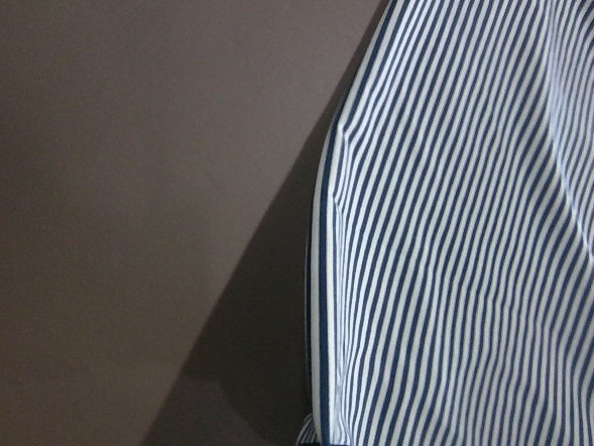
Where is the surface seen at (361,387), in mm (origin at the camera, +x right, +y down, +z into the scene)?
(30, 78, 222)

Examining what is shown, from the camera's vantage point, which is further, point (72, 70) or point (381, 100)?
point (381, 100)

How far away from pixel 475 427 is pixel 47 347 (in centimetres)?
20.7

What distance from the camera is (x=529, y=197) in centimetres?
27.5

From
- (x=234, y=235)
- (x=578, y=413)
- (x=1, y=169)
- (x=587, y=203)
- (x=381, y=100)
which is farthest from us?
(x=587, y=203)

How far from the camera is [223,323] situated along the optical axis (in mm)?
200

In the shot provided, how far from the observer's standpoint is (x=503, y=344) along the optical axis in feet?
0.84

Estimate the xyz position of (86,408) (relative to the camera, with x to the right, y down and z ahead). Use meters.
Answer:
(-0.080, 0.070, 0.177)

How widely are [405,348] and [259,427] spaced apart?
0.08 m

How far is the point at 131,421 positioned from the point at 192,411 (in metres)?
0.02

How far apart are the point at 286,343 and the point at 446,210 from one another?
0.11 meters

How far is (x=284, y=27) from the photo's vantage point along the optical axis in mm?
225

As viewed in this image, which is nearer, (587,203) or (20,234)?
(20,234)

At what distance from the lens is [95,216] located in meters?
0.18

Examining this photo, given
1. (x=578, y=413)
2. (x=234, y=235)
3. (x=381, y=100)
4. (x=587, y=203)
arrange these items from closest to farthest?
(x=234, y=235)
(x=381, y=100)
(x=578, y=413)
(x=587, y=203)

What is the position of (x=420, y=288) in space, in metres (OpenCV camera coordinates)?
(0.063, 0.033, 0.240)

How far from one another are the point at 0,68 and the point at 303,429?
0.624ft

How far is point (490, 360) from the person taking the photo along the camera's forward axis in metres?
0.25

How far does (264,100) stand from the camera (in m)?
0.22

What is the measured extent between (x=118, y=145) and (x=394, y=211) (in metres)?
0.13

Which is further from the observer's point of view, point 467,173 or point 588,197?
point 588,197

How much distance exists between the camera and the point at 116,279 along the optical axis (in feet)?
0.61

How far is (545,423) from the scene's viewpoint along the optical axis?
25.9 centimetres
